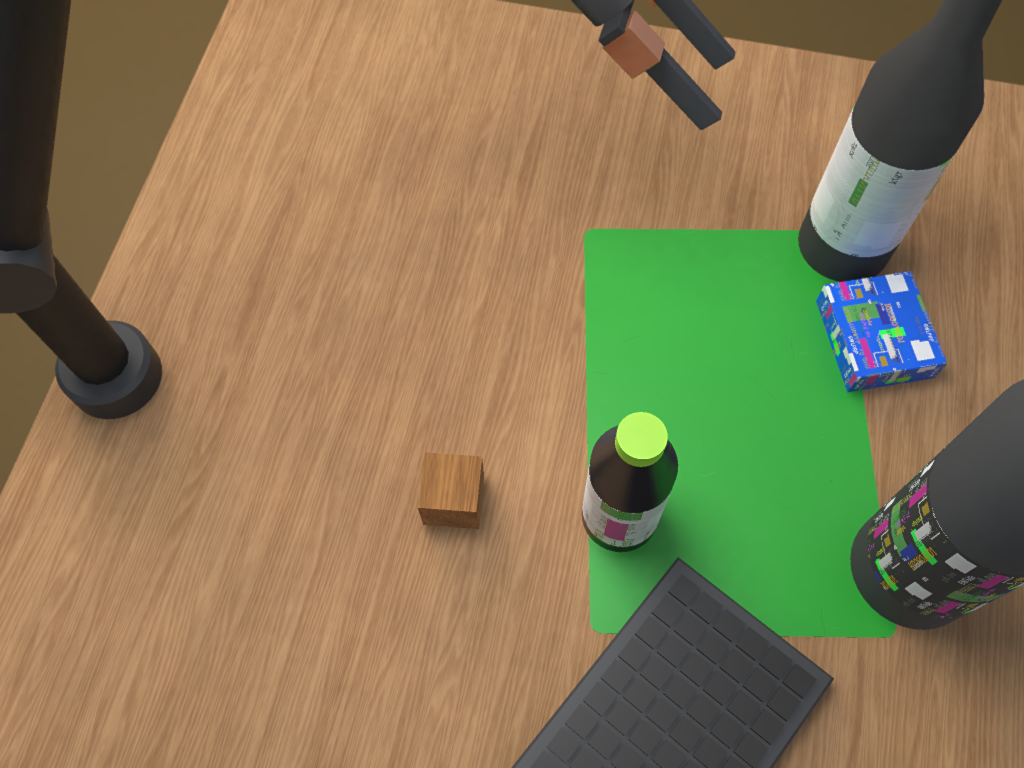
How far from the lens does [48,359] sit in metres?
1.855

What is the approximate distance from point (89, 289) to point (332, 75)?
1198mm

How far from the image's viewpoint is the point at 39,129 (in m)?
0.515

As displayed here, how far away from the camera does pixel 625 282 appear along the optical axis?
0.817 metres

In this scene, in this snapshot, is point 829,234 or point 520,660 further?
point 829,234

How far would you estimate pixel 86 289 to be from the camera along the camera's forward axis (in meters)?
1.917

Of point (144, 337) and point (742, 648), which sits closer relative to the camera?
point (742, 648)

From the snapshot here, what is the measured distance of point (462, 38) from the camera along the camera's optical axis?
929 millimetres

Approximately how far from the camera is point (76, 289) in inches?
26.36

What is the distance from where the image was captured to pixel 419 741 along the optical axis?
67.2 centimetres

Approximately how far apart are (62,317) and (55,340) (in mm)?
26

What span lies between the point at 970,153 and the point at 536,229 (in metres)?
0.384

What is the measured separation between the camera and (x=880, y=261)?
791mm

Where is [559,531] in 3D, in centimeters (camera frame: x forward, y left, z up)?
(73.1, -3.5, -10.8)

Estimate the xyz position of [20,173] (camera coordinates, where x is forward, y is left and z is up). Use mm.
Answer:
(535, 263, 113)

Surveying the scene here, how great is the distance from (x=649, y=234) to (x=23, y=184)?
18.91 inches

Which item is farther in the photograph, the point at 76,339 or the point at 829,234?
the point at 829,234
